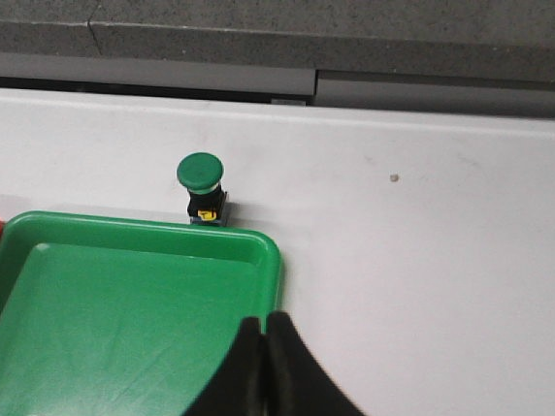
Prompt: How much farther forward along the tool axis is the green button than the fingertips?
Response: approx. 11.0 in

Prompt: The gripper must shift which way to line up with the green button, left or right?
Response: left

